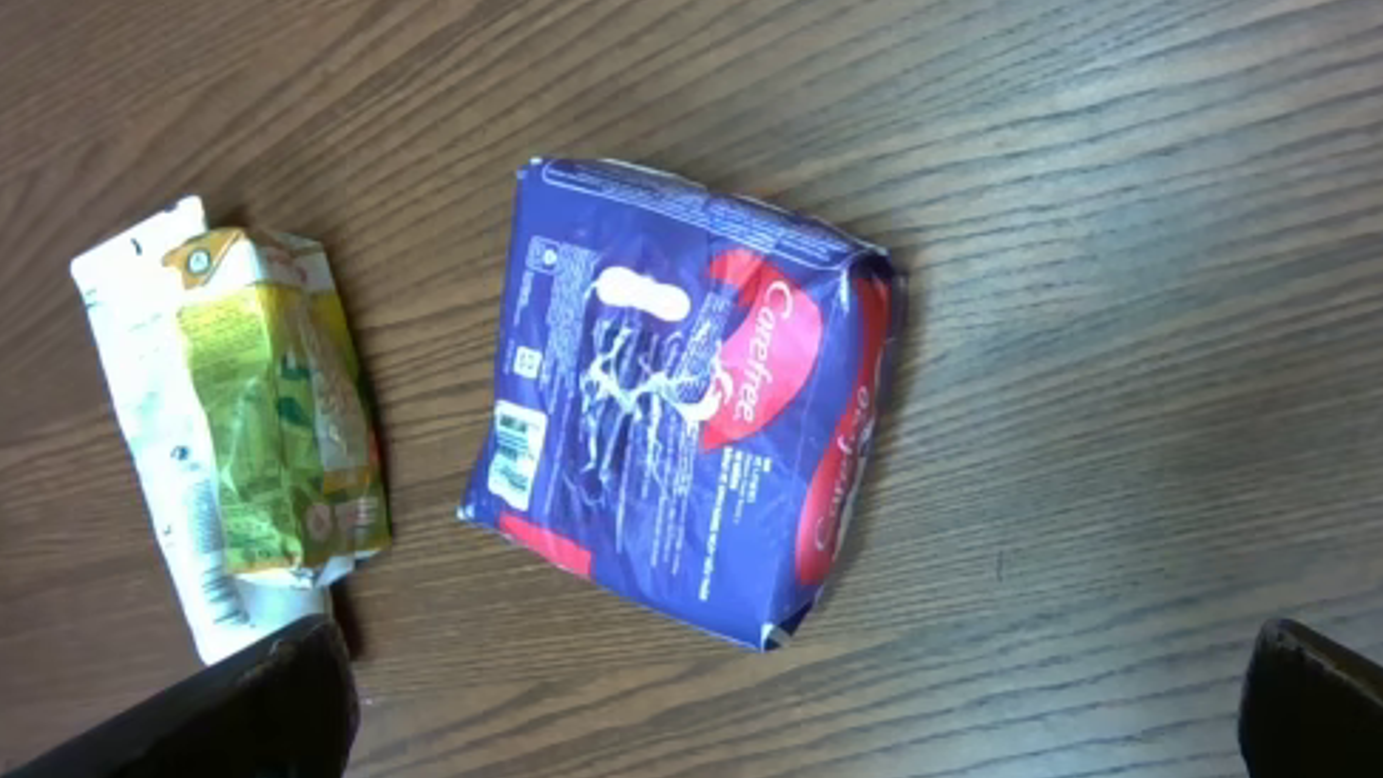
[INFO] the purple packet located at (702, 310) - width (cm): 12.0
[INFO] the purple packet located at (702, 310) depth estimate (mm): 265
